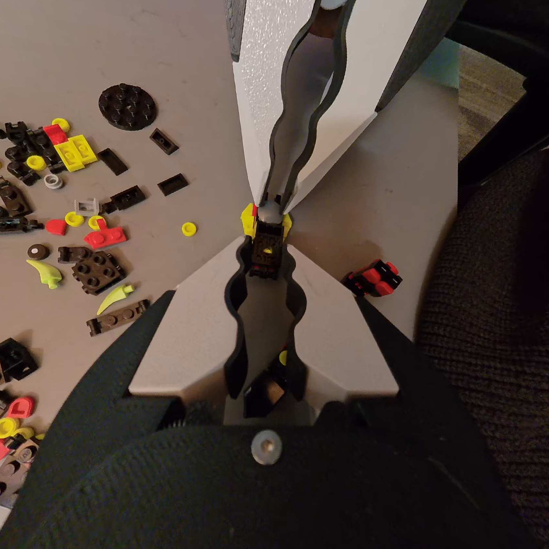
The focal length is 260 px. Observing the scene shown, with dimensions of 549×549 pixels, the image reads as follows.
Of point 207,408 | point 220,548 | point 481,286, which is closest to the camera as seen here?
point 220,548

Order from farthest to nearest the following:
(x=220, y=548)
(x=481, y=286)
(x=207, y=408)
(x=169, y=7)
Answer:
(x=169, y=7), (x=481, y=286), (x=207, y=408), (x=220, y=548)

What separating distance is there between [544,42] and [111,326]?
14.29 inches

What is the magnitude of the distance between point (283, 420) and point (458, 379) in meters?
0.096

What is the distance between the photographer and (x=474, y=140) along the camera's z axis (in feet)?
4.491

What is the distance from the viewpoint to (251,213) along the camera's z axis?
0.156 meters

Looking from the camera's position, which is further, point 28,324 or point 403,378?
point 28,324

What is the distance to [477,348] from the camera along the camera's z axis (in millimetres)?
145

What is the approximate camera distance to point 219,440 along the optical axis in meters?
0.052

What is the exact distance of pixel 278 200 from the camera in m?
0.158

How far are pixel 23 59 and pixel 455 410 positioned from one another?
26.7cm

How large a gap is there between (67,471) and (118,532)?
0.019 m

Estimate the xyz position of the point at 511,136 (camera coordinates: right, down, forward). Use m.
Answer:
(0.274, -0.160, 0.302)

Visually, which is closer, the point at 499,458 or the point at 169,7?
the point at 499,458

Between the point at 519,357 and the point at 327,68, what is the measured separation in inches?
9.44

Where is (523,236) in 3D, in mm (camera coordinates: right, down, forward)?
(163, -25, 173)

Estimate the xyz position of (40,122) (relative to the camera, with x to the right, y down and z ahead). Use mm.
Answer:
(-135, -87, 146)

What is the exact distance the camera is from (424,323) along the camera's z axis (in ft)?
0.550

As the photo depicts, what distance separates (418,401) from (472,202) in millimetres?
196

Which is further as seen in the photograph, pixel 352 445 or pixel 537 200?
pixel 537 200

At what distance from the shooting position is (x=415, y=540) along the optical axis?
0.135 ft

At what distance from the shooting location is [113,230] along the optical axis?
13.7cm

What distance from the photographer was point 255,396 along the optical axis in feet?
0.445
